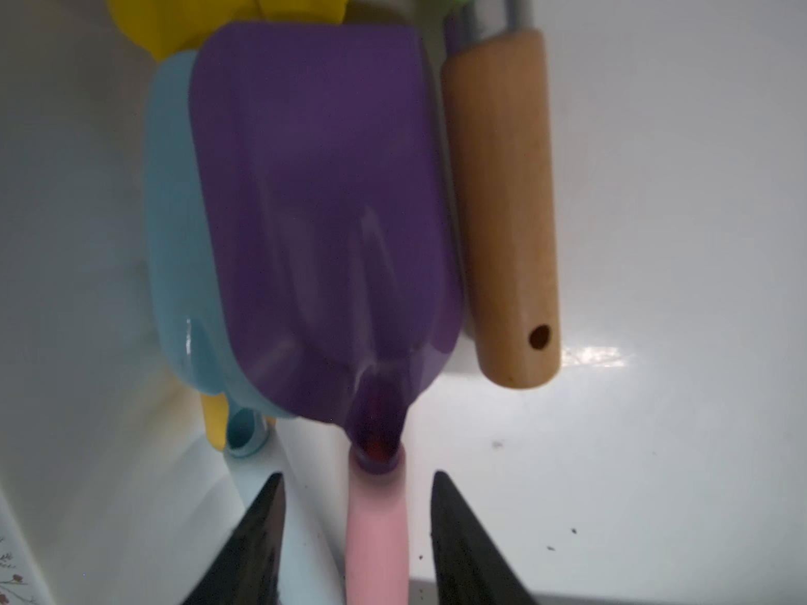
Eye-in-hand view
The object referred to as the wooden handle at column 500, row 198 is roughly 7.4 cm long.
